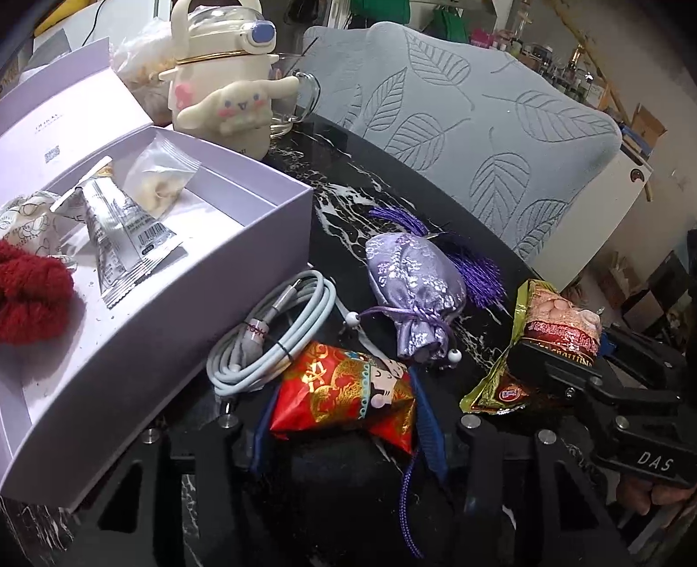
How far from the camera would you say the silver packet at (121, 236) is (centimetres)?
Roughly 12.5cm.
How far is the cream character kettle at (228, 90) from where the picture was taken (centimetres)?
I'd say 14.8cm.
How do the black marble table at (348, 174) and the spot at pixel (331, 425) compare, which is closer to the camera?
The spot at pixel (331, 425) is closer.
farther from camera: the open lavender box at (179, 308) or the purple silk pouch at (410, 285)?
The purple silk pouch lies farther out.
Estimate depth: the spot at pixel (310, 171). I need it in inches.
The depth is 9.8in.
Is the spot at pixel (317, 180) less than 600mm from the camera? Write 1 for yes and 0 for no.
1
